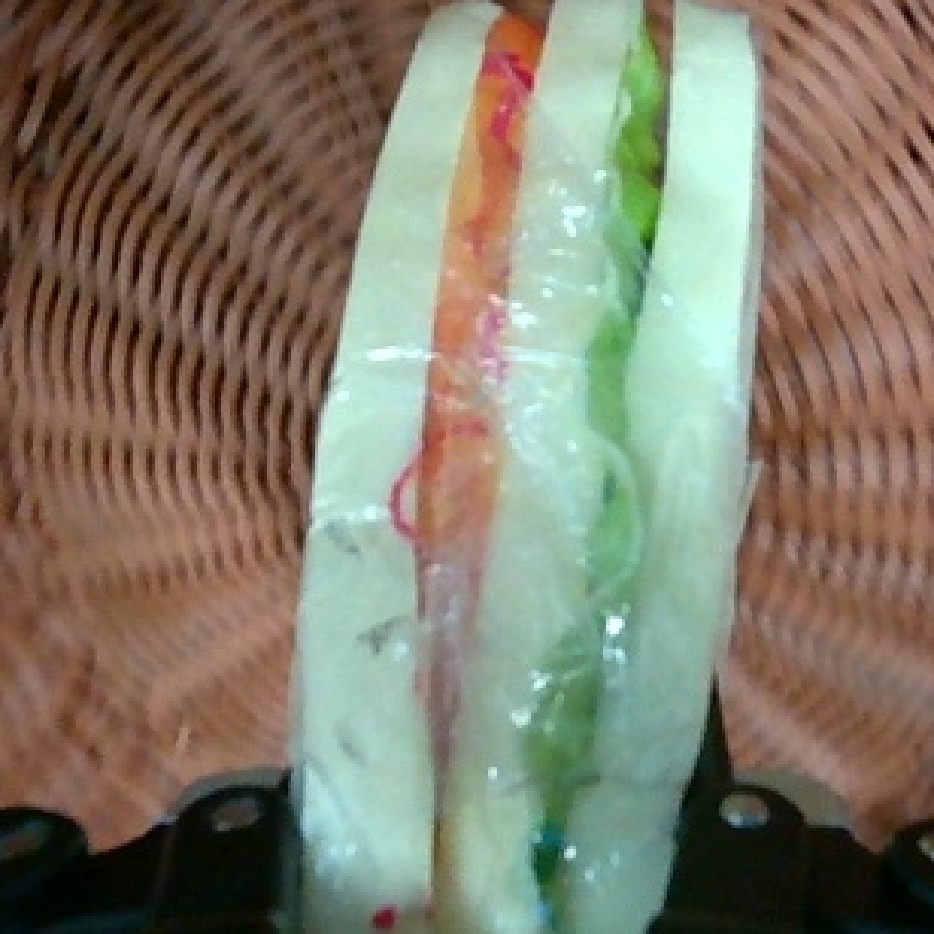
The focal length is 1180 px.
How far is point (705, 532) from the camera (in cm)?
12.8
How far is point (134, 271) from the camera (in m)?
0.230
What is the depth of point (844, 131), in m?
0.212
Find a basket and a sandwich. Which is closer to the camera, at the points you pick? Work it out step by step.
Basket: pixel (56, 31), depth ≈ 20.9 cm
Sandwich: pixel (529, 501), depth ≈ 12.3 cm
Comparison: 12.3 < 20.9
Closer to the camera: sandwich
